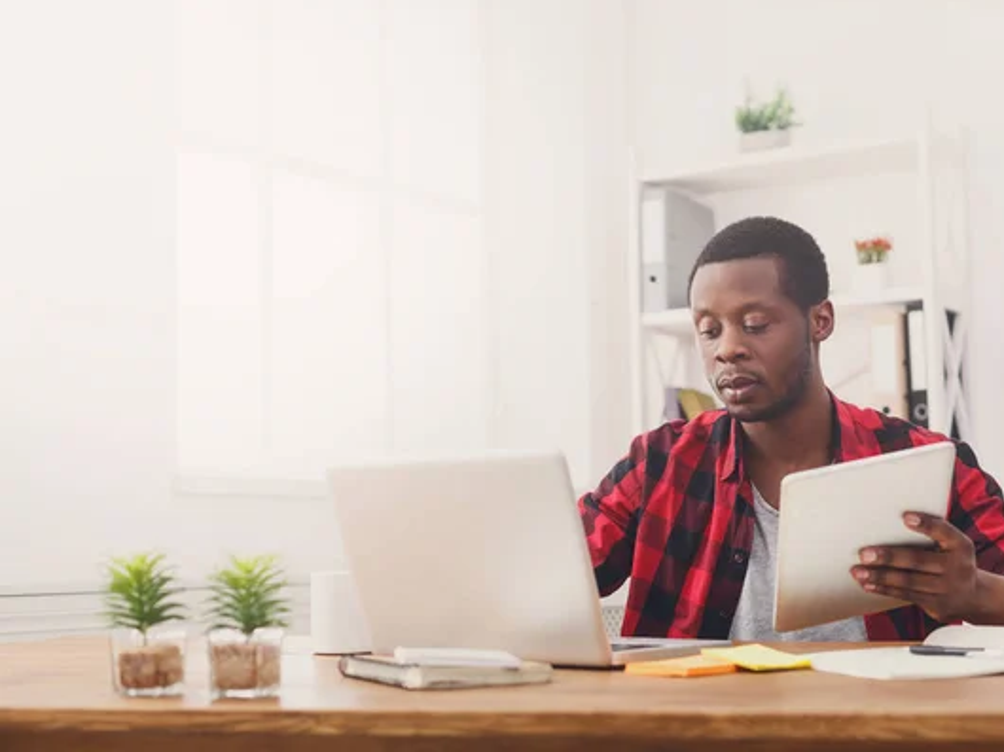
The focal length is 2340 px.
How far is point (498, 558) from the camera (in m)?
2.31
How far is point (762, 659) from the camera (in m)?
2.31
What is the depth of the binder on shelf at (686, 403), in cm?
475.3
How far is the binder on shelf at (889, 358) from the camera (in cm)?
431.9
